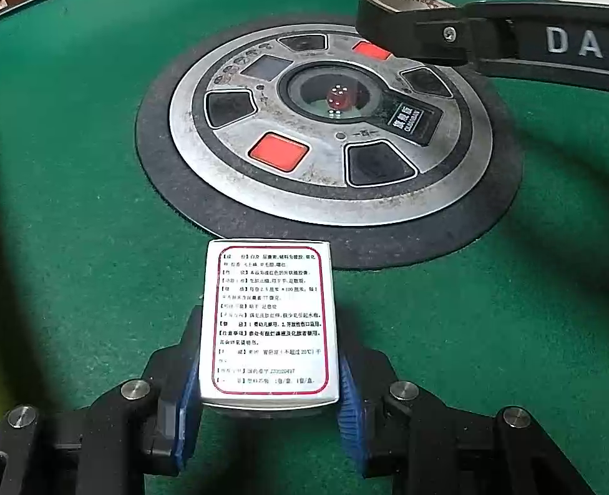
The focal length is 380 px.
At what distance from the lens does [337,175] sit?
17.4cm

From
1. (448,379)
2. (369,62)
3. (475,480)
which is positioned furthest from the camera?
(369,62)

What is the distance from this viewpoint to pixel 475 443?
0.068 meters

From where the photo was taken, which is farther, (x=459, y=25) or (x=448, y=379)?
(x=448, y=379)

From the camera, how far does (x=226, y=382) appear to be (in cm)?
8.6

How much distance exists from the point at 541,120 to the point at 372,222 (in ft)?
0.526

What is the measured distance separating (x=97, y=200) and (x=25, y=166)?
0.067m

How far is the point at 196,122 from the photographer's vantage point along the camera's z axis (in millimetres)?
194

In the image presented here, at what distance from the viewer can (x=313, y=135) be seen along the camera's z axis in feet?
0.617

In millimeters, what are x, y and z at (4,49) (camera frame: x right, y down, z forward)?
(-316, -211, 275)

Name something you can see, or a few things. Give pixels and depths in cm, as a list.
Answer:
- red die (337, 95): 20.7 cm

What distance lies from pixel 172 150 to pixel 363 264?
0.362 ft

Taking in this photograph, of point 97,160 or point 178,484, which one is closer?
point 178,484

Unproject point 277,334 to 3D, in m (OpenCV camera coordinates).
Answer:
(-0.006, 0.021, 0.093)

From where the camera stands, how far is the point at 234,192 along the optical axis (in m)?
0.168

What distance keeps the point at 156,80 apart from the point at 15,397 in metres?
0.200

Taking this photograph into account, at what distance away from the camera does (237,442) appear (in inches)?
4.47

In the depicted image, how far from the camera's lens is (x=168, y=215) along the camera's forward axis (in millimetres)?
161
